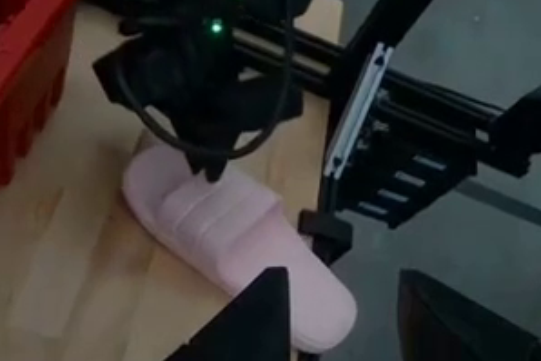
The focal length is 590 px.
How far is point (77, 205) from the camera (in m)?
0.524
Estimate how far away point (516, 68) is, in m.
2.409
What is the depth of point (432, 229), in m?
1.893
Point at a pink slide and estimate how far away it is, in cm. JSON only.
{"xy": [216, 222], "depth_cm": 53.8}
